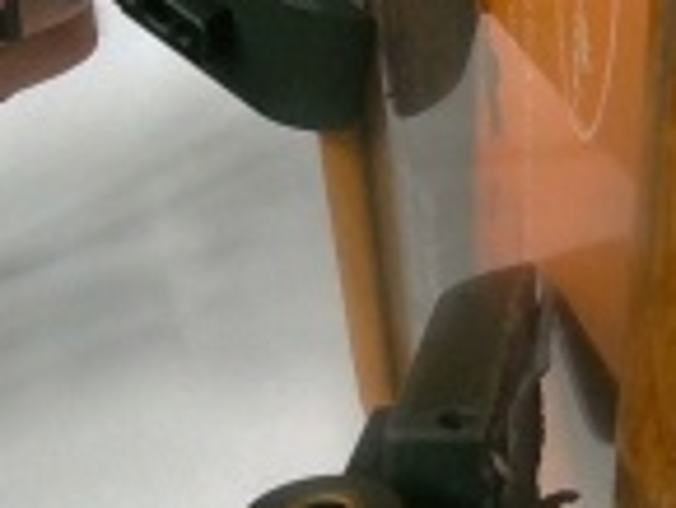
Work out how far the spot at pixel column 314, row 417 is from the camera's viewpoint.
A) 112.6 centimetres
B) 25.0 centimetres
C) 53.1 centimetres
D) 11.8 centimetres
B
For this image, determine the depth of the spot at pixel column 263, row 323.
A) 17.4 centimetres
B) 45.9 centimetres
C) 28.3 centimetres
C
Out of the spot at pixel column 146, row 370 and the spot at pixel column 454, row 459, which one is the farther away?
A) the spot at pixel column 454, row 459
B) the spot at pixel column 146, row 370
B
Measure the spot at pixel column 221, row 337 to the spot at pixel column 645, row 463, straight line.
A) 67.9 centimetres
B) 119.9 centimetres
C) 21.8 centimetres
D) 38.5 centimetres
C
Say the depth of the spot at pixel column 645, row 463.
A) 14.6 centimetres
B) 7.6 centimetres
B
